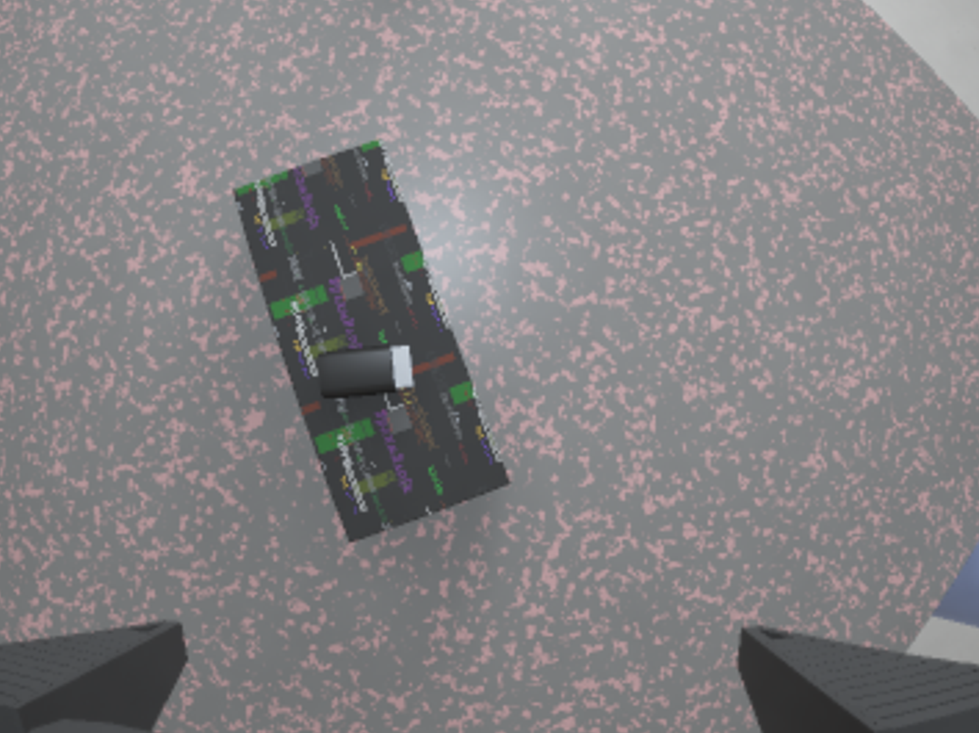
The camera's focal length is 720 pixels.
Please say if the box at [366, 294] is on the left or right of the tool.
left
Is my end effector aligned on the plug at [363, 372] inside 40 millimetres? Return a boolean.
false
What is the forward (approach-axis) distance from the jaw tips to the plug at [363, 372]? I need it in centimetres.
23.1 centimetres
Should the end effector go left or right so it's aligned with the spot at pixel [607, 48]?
right
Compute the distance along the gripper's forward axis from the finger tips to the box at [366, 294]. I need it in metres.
0.260 metres
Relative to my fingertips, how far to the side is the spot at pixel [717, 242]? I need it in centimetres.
15.1 centimetres right
